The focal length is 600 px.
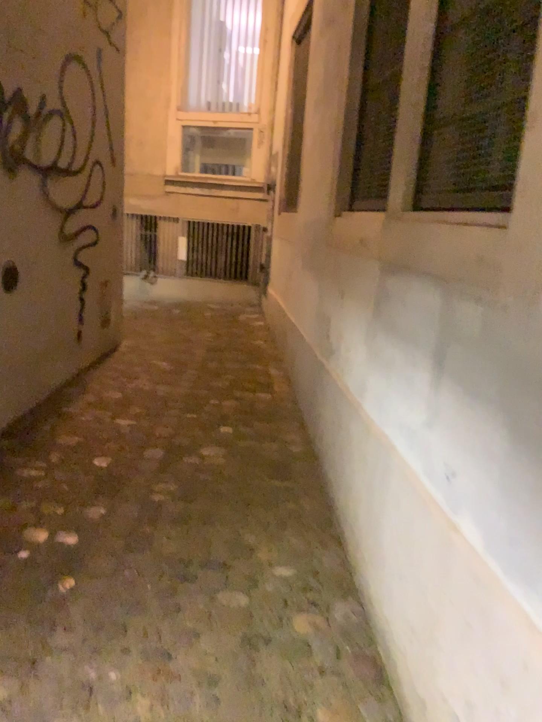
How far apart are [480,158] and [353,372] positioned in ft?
3.15

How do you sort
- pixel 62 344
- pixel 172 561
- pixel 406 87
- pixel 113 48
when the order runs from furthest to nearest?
pixel 113 48, pixel 62 344, pixel 172 561, pixel 406 87

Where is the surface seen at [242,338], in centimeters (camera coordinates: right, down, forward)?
(-20, -11, 451)

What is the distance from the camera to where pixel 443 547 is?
4.12 ft

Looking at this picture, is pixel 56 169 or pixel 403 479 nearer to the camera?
pixel 403 479

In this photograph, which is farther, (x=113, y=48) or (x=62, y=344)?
(x=113, y=48)

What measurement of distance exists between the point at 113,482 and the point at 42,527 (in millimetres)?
371

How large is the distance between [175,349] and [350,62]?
2233mm

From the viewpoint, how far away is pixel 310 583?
1869 mm

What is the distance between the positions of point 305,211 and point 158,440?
1.49 meters

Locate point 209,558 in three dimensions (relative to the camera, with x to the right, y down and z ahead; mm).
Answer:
(-200, 673, 1961)

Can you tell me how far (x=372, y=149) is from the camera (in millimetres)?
2324

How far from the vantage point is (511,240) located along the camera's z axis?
41.3 inches

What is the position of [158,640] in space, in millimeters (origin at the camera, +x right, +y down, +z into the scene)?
(-301, 773, 1612)

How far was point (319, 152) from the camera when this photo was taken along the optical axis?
3.06 meters

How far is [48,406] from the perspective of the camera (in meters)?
2.99

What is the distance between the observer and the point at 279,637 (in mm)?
1656

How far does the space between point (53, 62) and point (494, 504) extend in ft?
9.06

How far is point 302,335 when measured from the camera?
3266 millimetres

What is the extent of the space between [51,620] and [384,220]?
1516 millimetres

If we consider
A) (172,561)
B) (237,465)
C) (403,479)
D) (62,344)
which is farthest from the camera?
(62,344)

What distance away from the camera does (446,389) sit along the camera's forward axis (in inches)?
51.7

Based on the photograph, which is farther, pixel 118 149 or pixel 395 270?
pixel 118 149
